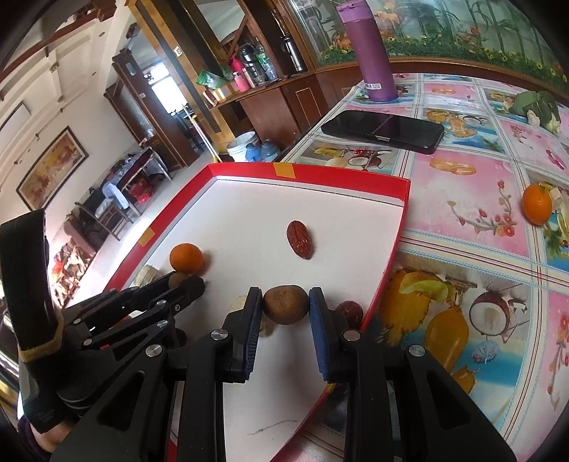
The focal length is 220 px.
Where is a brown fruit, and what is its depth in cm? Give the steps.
Pixel: (297, 233)
Edges: (293, 221), (305, 258)
Size in pixels = sqrt((305 - 293)**2 + (258 - 221)**2) = 39 px
Real size ~ 3.1 cm
Distance = focal length * real size / size in pixels = 220 * 3.1 / 39 = 17.5 cm
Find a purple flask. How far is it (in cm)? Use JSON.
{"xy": [380, 79], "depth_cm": 30.0}
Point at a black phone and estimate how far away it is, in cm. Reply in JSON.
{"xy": [404, 132], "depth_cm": 21.7}
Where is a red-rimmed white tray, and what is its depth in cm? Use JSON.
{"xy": [235, 210], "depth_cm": 23.5}
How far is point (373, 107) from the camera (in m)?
0.324
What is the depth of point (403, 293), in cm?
12.3
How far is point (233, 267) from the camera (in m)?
0.183
